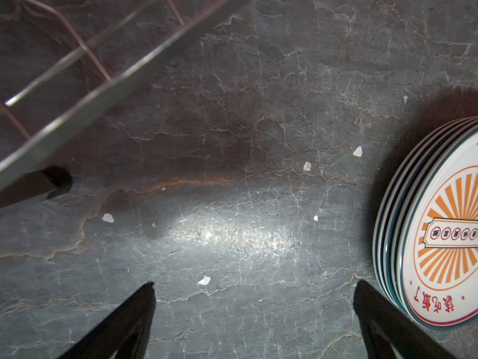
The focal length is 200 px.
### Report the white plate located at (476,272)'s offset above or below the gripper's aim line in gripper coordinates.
Down 8.1 cm.

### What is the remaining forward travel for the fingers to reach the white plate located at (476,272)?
7.7 cm.

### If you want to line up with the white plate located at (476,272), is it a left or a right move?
Right.

